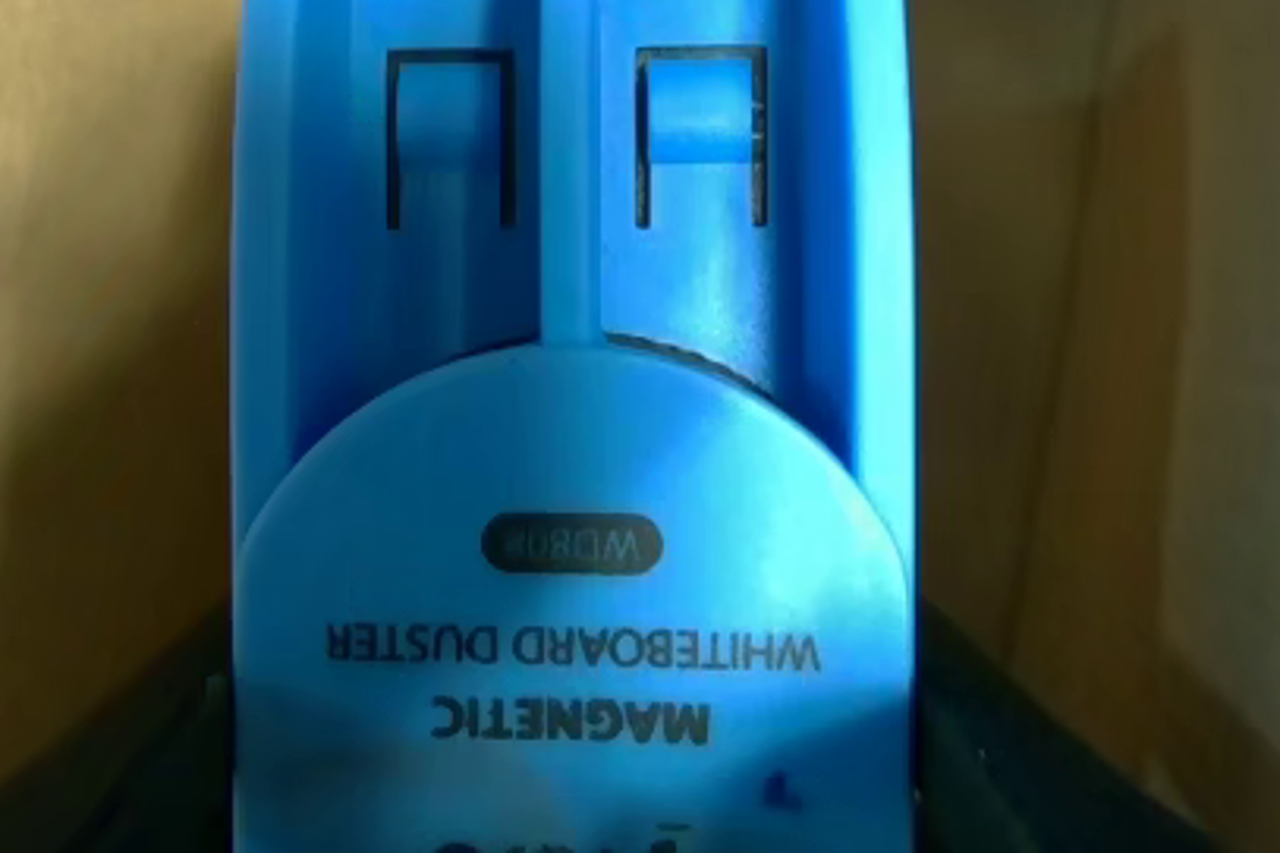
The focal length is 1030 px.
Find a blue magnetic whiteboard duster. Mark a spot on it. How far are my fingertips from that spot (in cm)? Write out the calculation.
Where the fingertips would meet: at (548, 650), depth ≈ 9.5 cm
Blue magnetic whiteboard duster: at (573, 335), depth ≈ 7.3 cm
Ahead = object depth - fingertip depth = 7.3 - 9.5 = -2.2 cm
Right of the fingertips ≈ 0.2 cm
Down from the fingertips ≈ -3.0 cm
Straight-line distance = √(ahead² + right² + down²) = √((-2.2)² + 0.2² + (-3.0)²) = 3.7 cm
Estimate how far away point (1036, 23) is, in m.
0.156
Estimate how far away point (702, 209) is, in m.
0.080
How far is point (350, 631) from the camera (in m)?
0.071
